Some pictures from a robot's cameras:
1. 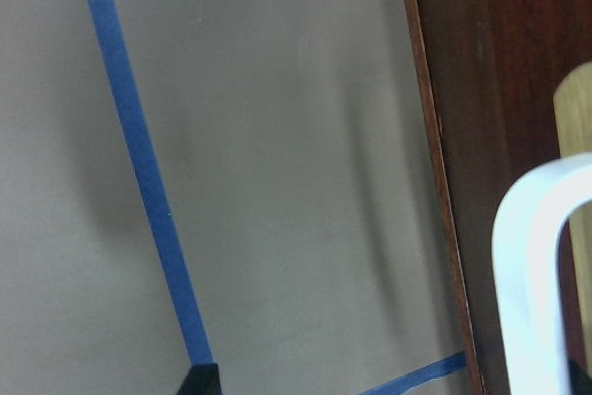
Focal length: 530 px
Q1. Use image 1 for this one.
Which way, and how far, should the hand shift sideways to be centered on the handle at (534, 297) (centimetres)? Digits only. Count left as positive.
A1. -3.6

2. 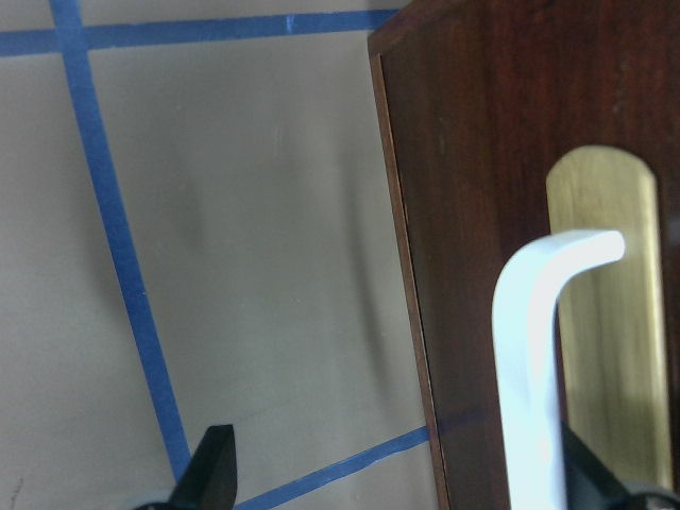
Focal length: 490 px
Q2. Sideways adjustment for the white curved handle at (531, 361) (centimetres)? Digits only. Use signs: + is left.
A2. -3.7

